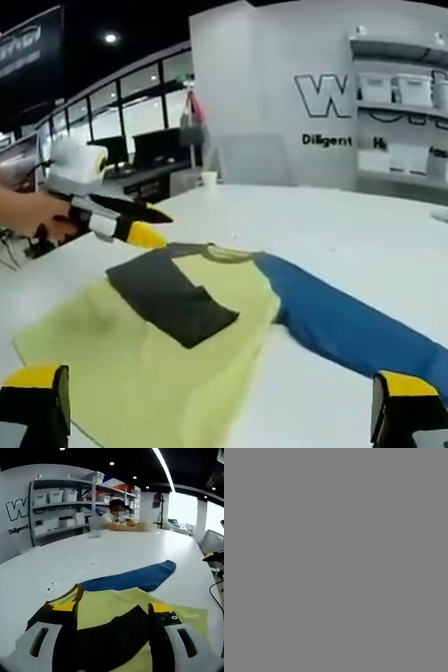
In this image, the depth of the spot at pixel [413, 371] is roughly 8.1 inches.
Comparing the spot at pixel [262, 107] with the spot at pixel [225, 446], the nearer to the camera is the spot at pixel [225, 446].
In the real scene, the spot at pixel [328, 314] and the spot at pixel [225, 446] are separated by 8.8 inches, point to point.
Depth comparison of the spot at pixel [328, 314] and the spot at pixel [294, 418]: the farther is the spot at pixel [328, 314].
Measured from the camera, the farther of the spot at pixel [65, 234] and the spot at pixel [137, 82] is the spot at pixel [137, 82].
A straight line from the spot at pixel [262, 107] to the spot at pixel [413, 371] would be 106.8 inches long.
